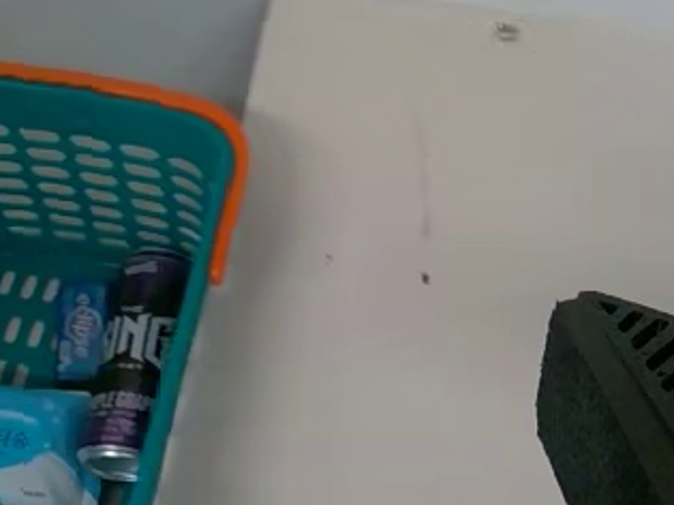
Can you tell how far the dark can at column 133, row 358 is from the camera, in millimetres? A rough figure will do.
542
is the camera less than 1000 millimetres away from the spot at pixel column 217, row 319
yep
Which of the spot at pixel column 67, row 20 or the spot at pixel column 63, row 426 is the shorter distance from the camera?
spot at pixel column 63, row 426
What is the depth value of the spot at pixel column 24, row 24, in millimetres? A rough figure will do.
664
Distance between the dark can at column 133, row 358 and the spot at pixel column 63, row 426 please
Measure in millimetres. A rough figure will do.
64
how far apart the spot at pixel column 93, row 99 and the spot at pixel column 24, row 24
Measure in millimetres. A rough figure will do.
217
